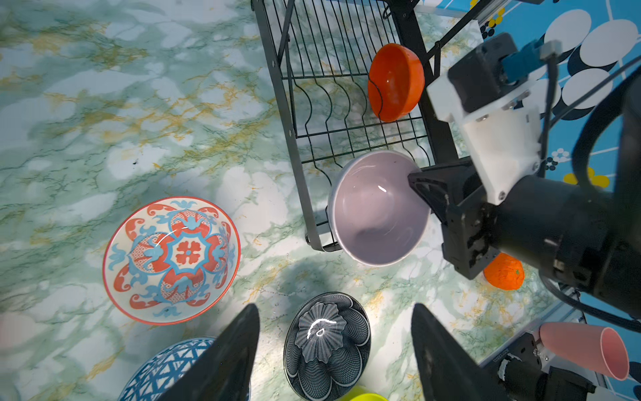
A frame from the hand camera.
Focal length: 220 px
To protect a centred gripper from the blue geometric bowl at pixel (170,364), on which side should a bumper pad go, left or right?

left

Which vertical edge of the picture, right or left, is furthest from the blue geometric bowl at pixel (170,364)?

right

